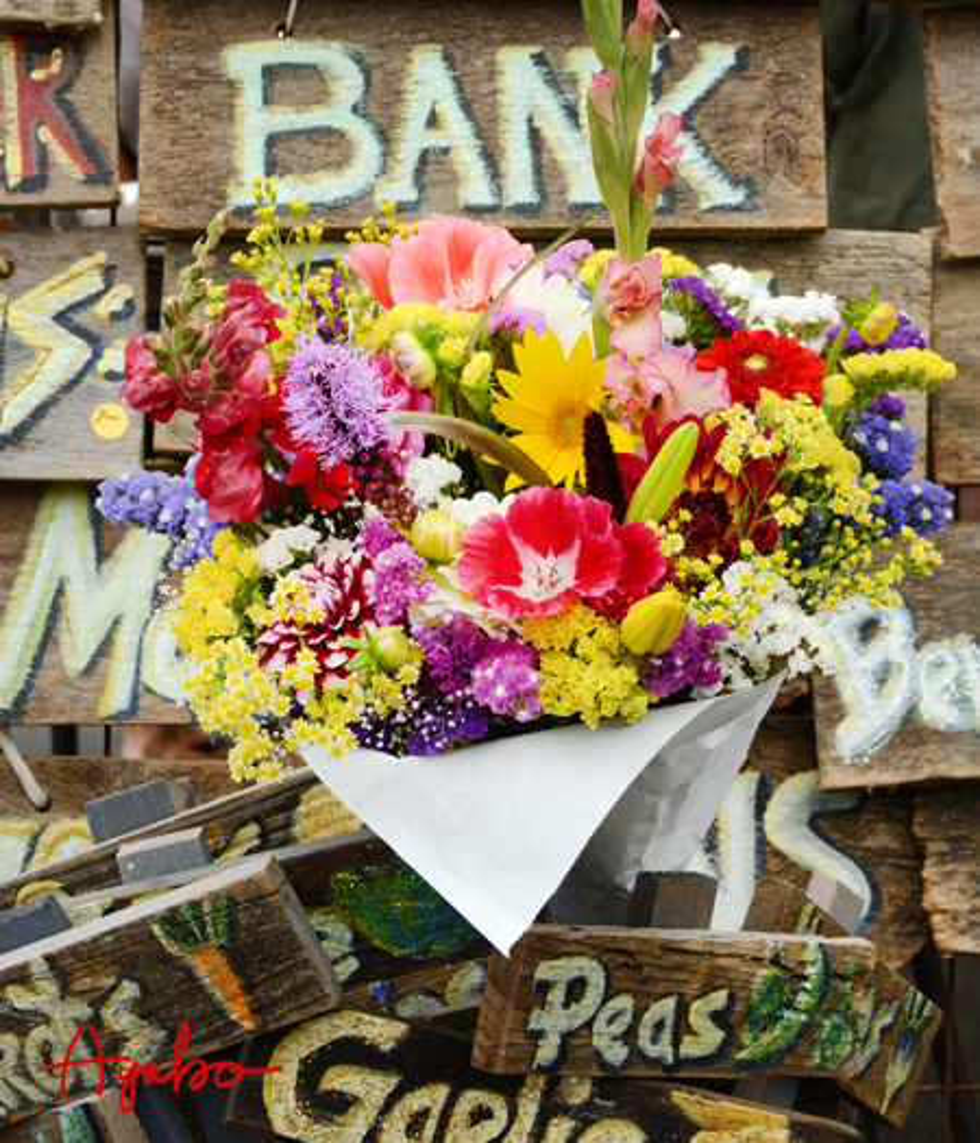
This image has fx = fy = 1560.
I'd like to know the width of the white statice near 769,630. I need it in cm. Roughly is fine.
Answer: 7cm.
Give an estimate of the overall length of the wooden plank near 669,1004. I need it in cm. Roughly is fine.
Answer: 20cm.
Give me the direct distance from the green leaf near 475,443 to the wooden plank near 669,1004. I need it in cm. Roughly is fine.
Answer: 32cm.
